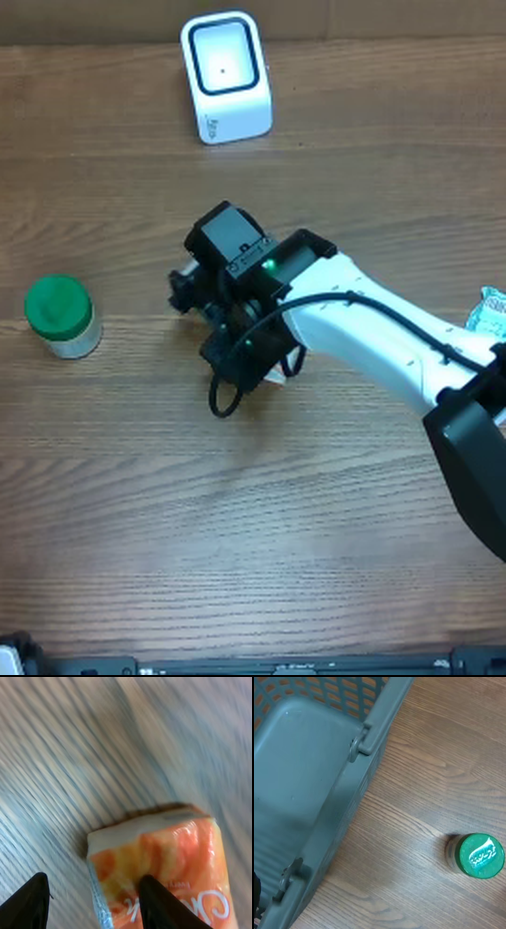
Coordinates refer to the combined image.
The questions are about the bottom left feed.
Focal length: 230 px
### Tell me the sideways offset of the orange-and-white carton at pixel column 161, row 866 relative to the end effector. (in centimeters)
2.6 right

